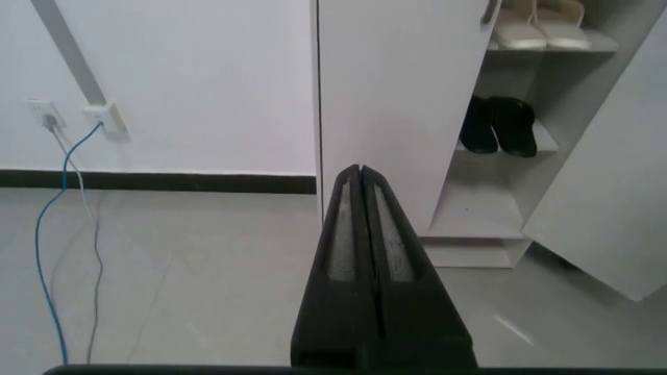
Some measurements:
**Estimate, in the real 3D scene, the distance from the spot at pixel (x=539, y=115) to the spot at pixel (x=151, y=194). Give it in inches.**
47.0

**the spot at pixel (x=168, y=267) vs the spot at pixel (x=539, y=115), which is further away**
spot at pixel (x=168, y=267)

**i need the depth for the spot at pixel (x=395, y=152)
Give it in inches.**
27.0

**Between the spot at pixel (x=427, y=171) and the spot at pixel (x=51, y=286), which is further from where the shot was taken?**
spot at pixel (x=51, y=286)

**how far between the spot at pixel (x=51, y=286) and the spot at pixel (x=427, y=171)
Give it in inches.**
41.6

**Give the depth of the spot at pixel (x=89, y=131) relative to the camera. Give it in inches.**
40.4

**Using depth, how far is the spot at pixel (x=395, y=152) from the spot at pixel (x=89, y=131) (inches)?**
36.5

